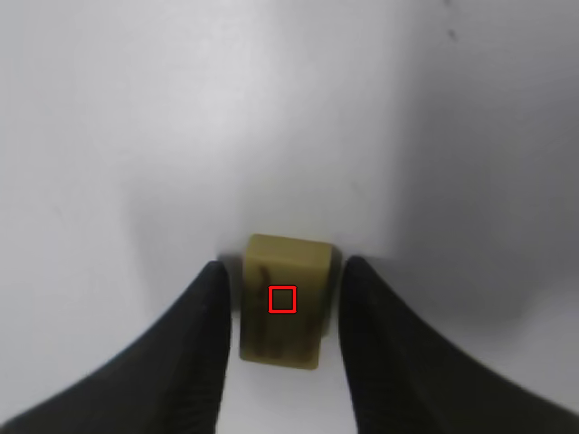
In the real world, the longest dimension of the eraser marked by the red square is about 3.2cm.
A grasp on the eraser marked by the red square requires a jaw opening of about 2.0cm.
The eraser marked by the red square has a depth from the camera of 10.5cm.
